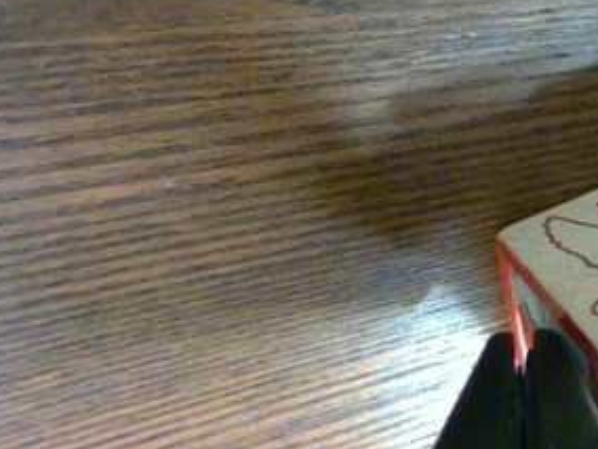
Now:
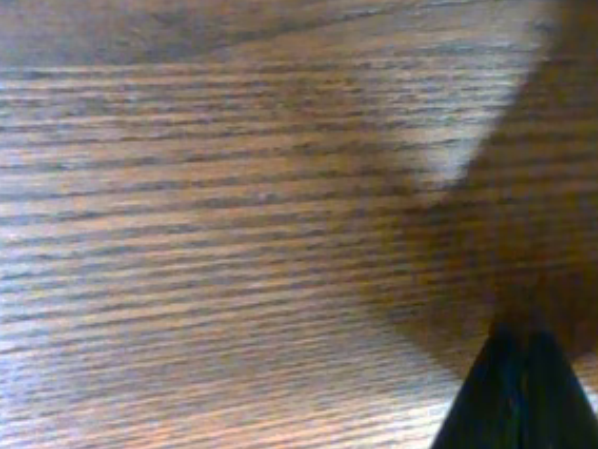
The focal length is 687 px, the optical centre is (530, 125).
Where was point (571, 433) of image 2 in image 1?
on the gripper
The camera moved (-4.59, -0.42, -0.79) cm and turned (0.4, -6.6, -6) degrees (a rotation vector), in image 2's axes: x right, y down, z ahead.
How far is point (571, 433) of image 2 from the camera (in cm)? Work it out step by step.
Match in image 1: it moves with the camera, so can't triangulate
Depth ≈ 6.6 cm
